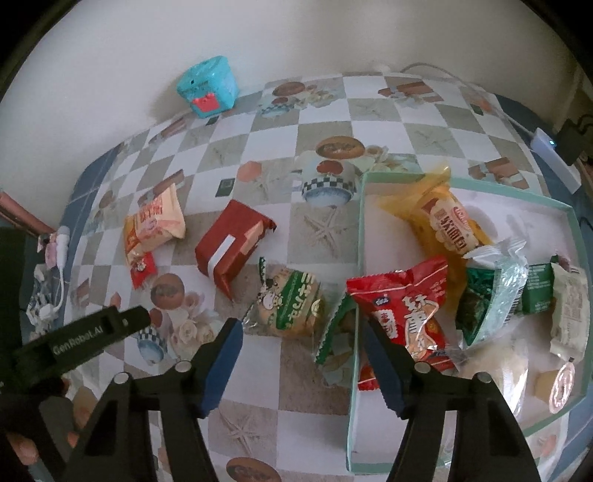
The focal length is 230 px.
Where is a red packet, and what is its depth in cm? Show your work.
Pixel: (225, 248)
Endpoints: (210, 279), (253, 209)
Size in pixels = √((253 - 210)² + (279 - 209)²) = 82 px
Actual size ≈ 7.0 cm
Depth = focal length · actual size / size in pixels = 230 · 7.0 / 82 = 19.6 cm
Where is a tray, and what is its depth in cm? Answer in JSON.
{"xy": [388, 245], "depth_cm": 17.9}
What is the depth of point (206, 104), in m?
0.284
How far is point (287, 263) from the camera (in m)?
0.196
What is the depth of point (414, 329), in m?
0.114
